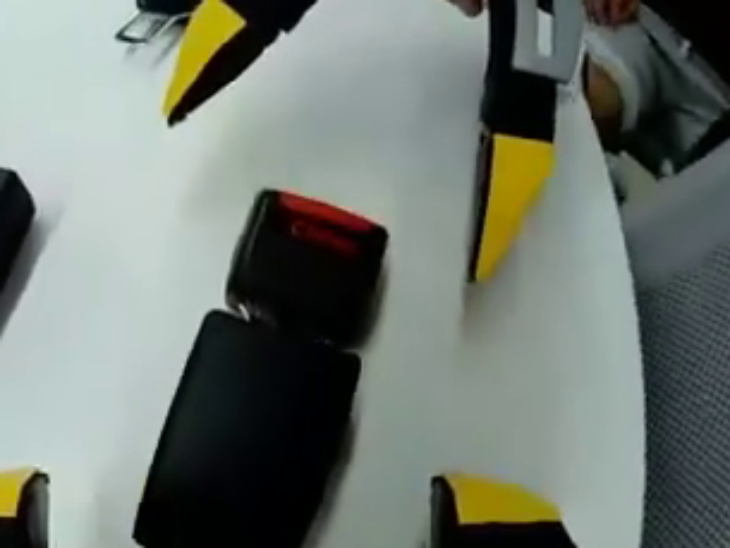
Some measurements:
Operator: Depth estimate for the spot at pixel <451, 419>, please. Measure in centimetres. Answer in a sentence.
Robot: In this image, the depth of the spot at pixel <451, 419> is roughly 17.7 cm.
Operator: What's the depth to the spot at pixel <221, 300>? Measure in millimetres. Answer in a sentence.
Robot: In camera coordinates, the spot at pixel <221, 300> has a depth of 173 mm.
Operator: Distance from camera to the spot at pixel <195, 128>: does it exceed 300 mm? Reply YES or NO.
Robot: NO
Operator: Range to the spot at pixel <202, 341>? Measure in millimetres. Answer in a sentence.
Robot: The camera sees the spot at pixel <202, 341> at a depth of 137 mm.
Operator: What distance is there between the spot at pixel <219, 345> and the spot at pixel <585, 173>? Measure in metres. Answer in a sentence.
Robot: The direct distance between the spot at pixel <219, 345> and the spot at pixel <585, 173> works out to 0.225 m.
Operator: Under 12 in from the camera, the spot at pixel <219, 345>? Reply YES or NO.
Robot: YES
